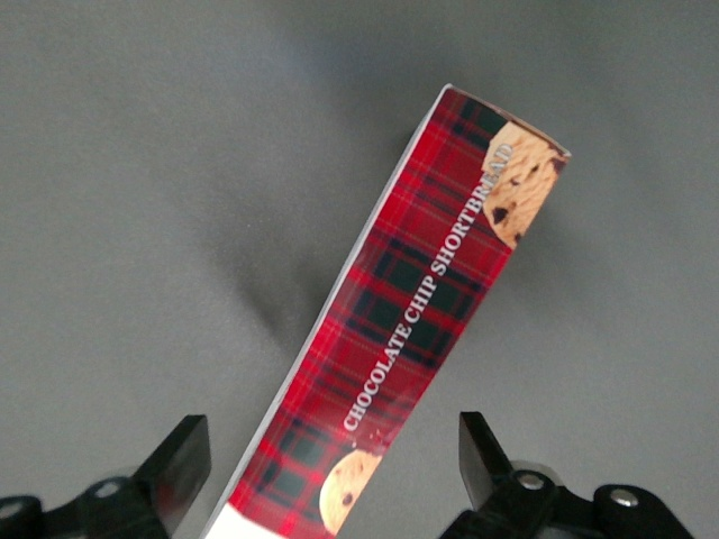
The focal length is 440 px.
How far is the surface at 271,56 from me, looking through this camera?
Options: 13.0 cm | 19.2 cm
19.2 cm
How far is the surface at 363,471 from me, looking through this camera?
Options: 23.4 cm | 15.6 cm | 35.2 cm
15.6 cm
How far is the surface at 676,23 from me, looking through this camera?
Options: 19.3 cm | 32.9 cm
19.3 cm
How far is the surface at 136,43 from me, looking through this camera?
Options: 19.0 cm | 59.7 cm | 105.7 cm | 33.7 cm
19.0 cm
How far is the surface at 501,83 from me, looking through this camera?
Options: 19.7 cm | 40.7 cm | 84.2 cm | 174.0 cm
19.7 cm
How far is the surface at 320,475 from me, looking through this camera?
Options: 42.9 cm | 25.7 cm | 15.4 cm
15.4 cm
